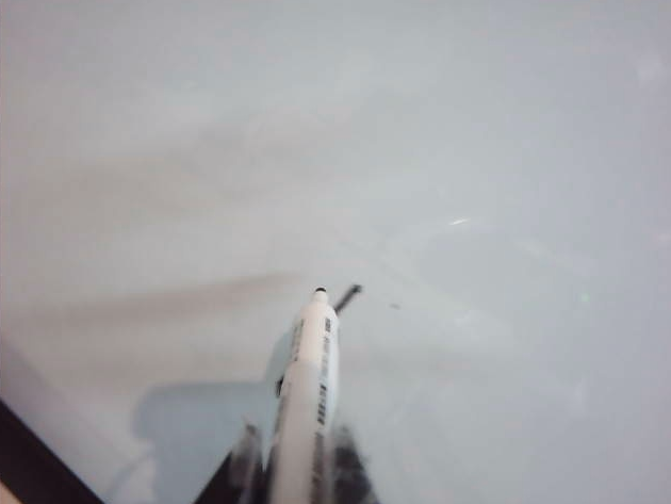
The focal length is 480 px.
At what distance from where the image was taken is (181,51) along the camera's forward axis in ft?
1.373

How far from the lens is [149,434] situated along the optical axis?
1.052 feet

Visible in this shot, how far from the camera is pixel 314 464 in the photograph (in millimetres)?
92

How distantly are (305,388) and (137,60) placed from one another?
16.00 inches

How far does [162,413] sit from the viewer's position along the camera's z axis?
0.320m

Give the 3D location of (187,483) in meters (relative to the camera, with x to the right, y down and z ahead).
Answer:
(-0.095, 0.149, 0.315)

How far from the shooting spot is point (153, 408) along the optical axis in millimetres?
322

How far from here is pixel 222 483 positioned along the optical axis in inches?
3.23

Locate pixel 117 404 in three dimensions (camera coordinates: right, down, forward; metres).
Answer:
(-0.147, 0.103, 0.330)

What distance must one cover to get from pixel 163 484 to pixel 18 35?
430 mm

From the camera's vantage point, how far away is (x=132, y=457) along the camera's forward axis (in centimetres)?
33.0

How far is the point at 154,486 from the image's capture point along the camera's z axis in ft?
1.075
